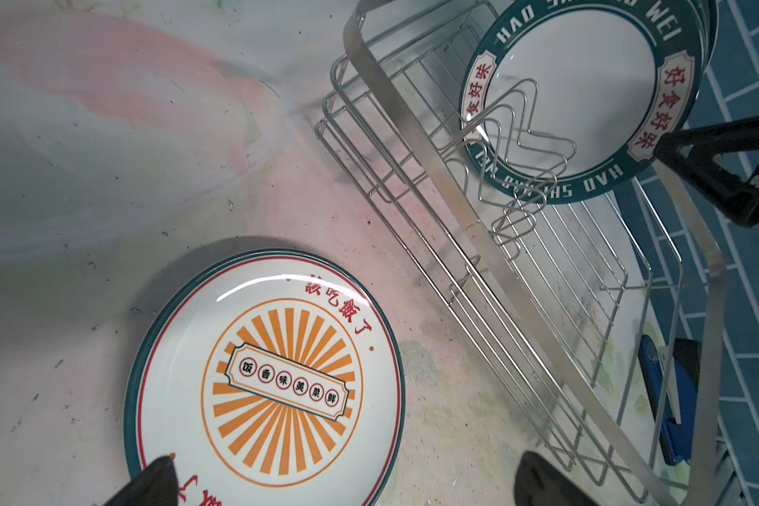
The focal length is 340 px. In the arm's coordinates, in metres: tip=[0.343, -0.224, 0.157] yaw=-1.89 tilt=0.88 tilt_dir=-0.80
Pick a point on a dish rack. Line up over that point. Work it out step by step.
Dish rack: pixel (530, 267)
Where the gripper would land: (226, 421)
Error right in the image ≈ 0.330 m
Error up in the image ≈ 0.135 m
Image right, in the arm's axes = (cos(yaw), sin(yaw)) = (cos(-1.89), sin(-1.89)) = (-0.314, -0.949)
Image up, in the arm's axes = (-sin(yaw), cos(yaw)) = (0.949, -0.314)
Move = error right × image right + error up × image up = 0.330 × (-0.314, -0.949) + 0.135 × (0.949, -0.314) = (0.024, -0.356) m
Target = tip + move = (0.343, -0.224) + (0.024, -0.356) = (0.367, -0.580) m
Length of the move = √(0.024² + (-0.356)²) = 0.357 m
Lined up before moving (within 0.02 m)? 0.357 ≥ 0.02, so no
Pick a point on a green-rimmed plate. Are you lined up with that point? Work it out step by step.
Green-rimmed plate: pixel (605, 32)
Where the gripper would land: (226, 421)
Error right in the image ≈ 0.254 m
Error up in the image ≈ 0.281 m
Image right, in the arm's axes = (cos(yaw), sin(yaw)) = (cos(-1.89), sin(-1.89)) = (-0.314, -0.949)
Image up, in the arm's axes = (-sin(yaw), cos(yaw)) = (0.949, -0.314)
Move = error right × image right + error up × image up = 0.254 × (-0.314, -0.949) + 0.281 × (0.949, -0.314) = (0.187, -0.329) m
Target = tip + move = (0.343, -0.224) + (0.187, -0.329) = (0.530, -0.553) m
Length of the move = √(0.187² + (-0.329)²) = 0.378 m
Lined up (within 0.02 m)? 0.378 ≥ 0.02, so no
